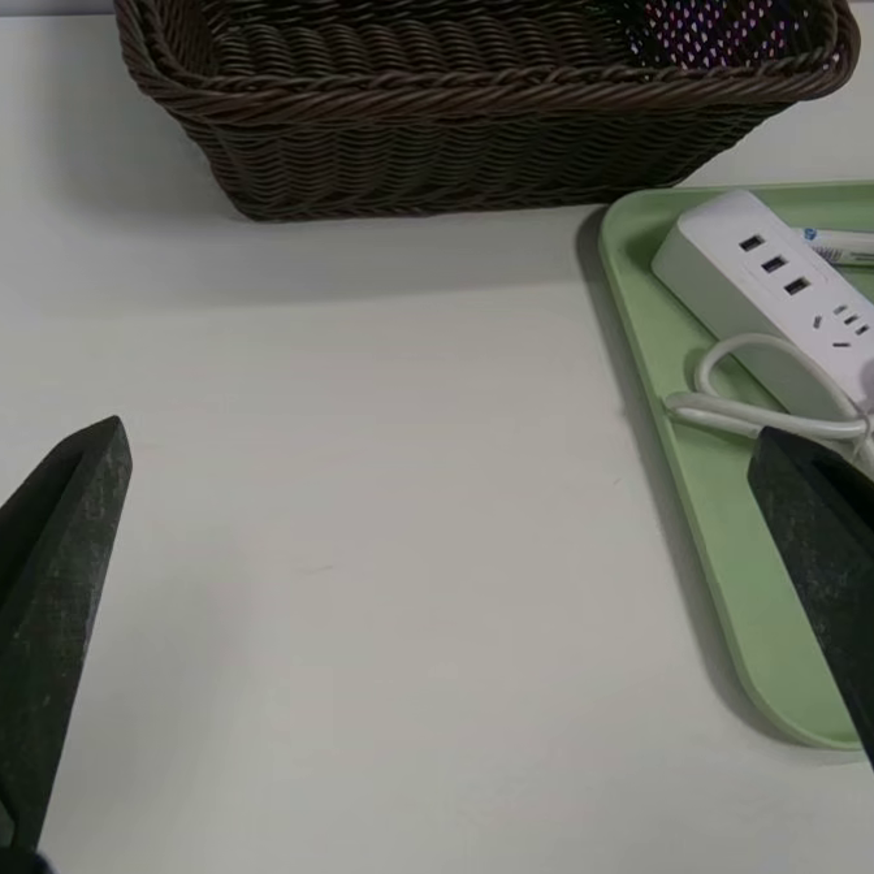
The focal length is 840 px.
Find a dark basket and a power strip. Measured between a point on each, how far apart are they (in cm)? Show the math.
Dark basket: at (358, 105), depth ≈ 30.0 cm
Power strip: at (740, 268), depth ≈ 36.1 cm
Difference across the image ≈ 17.0 cm
Depth difference = 36.1 − 30.0 = 6.1 cm
Distance = √(difference across the image² + depth difference²) = √(17.0² + 6.1²) = 18.1 cm
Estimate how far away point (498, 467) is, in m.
0.345
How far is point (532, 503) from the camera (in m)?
0.338
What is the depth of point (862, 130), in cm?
46.1
